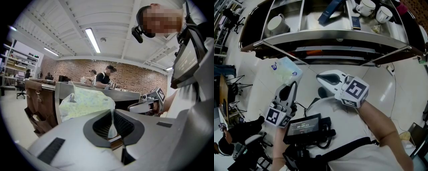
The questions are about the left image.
sensor-to-surface at x=132, y=66 distance (m) ... 2.5
greater camera distance (the surface at x=129, y=77, the surface at x=145, y=99) ... surface at x=129, y=77
spatial distance the surface at x=63, y=73 to the surface at x=145, y=99 (m) ... 3.9
the surface at x=125, y=128 vs the surface at x=84, y=59 closest ... surface at x=125, y=128
depth reading for the surface at x=63, y=73 (m) ... 2.5
the surface at x=137, y=84 camera distance (m) ... 2.4
